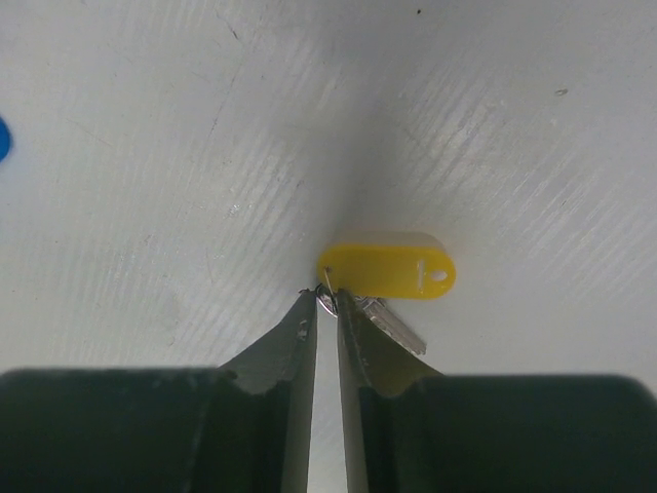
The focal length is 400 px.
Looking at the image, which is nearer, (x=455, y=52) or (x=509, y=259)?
(x=455, y=52)

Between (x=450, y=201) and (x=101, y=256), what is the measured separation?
13.3 cm

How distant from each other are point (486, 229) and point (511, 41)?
0.058m

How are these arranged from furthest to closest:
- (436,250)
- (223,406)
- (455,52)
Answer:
(436,250) → (455,52) → (223,406)

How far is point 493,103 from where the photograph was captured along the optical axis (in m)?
0.121

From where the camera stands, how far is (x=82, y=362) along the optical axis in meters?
0.181

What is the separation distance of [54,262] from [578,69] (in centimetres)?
19.5

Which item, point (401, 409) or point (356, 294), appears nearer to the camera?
point (401, 409)

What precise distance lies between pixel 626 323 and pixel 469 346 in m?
0.059

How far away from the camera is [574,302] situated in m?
0.149

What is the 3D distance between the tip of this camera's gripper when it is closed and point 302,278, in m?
0.012

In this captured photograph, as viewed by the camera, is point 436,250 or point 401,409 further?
point 436,250

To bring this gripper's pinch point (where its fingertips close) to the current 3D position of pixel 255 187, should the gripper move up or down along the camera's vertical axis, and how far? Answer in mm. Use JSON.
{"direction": "up", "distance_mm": 40}

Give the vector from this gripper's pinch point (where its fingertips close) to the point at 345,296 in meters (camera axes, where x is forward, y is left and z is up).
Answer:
(-0.014, -0.007, 0.003)

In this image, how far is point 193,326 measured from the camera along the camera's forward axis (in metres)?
0.167

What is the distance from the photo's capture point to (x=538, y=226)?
0.137 metres

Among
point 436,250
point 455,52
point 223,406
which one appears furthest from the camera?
point 436,250

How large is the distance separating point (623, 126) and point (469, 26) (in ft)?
0.187

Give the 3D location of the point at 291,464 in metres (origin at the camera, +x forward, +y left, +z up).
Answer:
(0.070, 0.007, -0.038)

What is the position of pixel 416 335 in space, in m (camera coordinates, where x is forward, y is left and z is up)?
(0.160, -0.035, -0.033)

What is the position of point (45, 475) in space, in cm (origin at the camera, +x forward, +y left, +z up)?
(2.9, 2.1, -1.6)

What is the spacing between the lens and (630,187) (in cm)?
12.9

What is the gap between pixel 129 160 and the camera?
0.450 feet

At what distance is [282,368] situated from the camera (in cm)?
7.9

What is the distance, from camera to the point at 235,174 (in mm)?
137

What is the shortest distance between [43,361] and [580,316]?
23.1 centimetres

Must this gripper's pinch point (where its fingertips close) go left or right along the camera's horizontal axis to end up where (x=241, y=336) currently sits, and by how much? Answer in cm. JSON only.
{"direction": "left", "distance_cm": 3.5}
